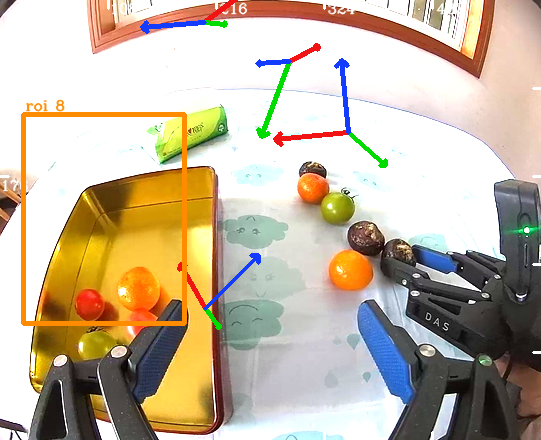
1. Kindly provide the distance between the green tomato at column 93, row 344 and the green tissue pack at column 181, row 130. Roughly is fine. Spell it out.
thirty centimetres
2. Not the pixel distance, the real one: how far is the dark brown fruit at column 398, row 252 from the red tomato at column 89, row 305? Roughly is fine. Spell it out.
twenty-nine centimetres
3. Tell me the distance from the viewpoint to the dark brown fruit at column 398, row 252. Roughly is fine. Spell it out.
twenty centimetres
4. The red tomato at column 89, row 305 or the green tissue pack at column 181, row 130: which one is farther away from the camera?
the green tissue pack
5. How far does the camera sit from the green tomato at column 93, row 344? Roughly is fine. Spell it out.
twelve centimetres
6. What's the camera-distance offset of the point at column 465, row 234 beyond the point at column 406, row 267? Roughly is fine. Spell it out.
eight centimetres
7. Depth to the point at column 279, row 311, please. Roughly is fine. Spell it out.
nineteen centimetres
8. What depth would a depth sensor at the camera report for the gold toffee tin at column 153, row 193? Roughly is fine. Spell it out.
twenty-five centimetres
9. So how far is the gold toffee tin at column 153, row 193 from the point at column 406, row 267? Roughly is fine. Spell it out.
twenty-seven centimetres
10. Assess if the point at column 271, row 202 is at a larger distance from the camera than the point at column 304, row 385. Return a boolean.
true
